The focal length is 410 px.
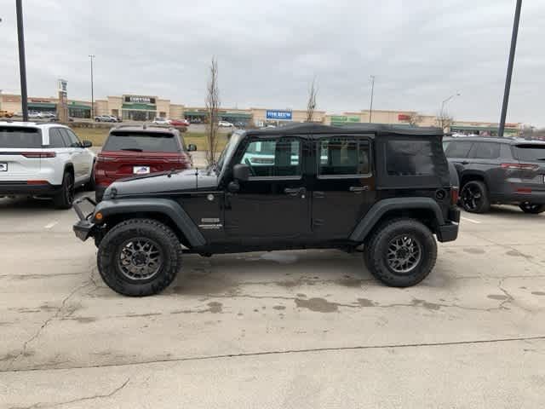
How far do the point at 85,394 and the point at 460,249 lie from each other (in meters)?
5.44

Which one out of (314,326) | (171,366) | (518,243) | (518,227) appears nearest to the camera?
(171,366)

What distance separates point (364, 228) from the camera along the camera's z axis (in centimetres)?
441

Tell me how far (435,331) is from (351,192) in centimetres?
162

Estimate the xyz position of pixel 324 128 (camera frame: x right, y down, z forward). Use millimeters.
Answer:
(548, -810, 4309)

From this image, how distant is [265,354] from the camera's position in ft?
10.2

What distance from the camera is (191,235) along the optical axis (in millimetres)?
4164

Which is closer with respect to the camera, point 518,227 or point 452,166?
point 452,166

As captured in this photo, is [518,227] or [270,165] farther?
[518,227]

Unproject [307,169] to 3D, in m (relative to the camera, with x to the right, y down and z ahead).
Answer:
(0.38, -0.38, 4.32)

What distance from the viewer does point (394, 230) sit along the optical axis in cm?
442

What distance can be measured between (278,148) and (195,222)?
117 centimetres

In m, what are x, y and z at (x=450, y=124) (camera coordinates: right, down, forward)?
(22.38, -10.04, 51.09)

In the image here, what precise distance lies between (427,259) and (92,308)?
11.5ft

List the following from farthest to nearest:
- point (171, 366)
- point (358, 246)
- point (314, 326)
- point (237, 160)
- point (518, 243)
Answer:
point (518, 243)
point (358, 246)
point (237, 160)
point (314, 326)
point (171, 366)

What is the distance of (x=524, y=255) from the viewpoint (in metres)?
5.96

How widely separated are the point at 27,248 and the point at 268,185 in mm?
3747

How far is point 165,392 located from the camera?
2.64 metres

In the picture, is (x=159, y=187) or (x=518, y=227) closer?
(x=159, y=187)

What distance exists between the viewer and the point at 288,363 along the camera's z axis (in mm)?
3008

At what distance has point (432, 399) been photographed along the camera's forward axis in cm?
261

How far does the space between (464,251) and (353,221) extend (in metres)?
2.56

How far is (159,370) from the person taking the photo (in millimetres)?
2887
